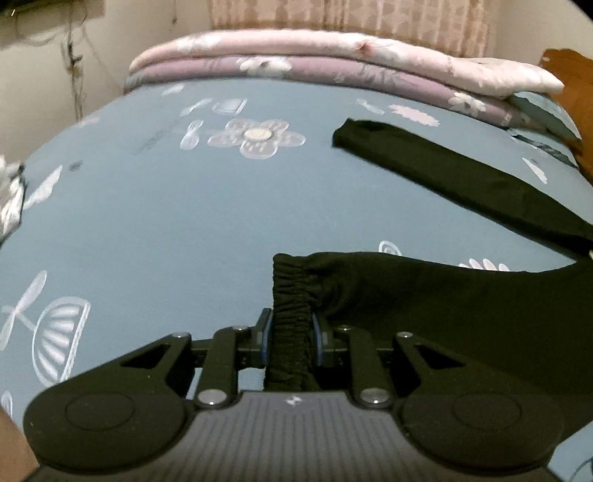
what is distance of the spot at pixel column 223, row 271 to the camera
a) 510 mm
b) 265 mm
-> b
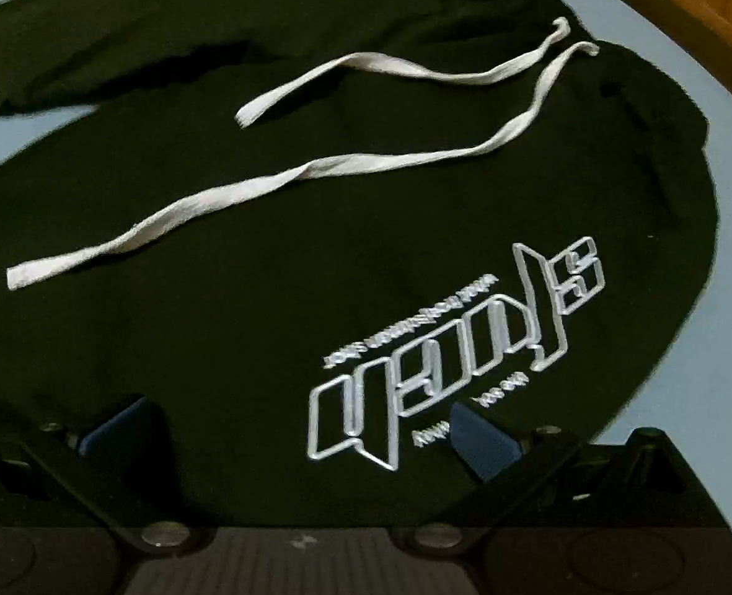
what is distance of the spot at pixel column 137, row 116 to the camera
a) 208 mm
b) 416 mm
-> a
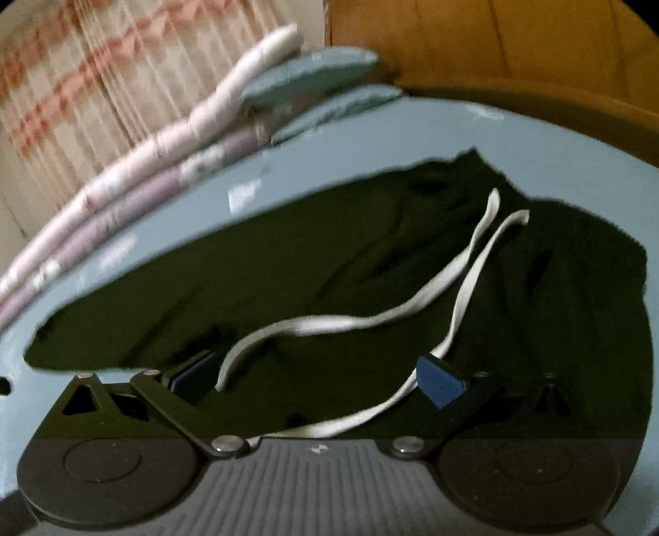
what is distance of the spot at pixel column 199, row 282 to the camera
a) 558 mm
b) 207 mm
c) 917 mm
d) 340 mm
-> d
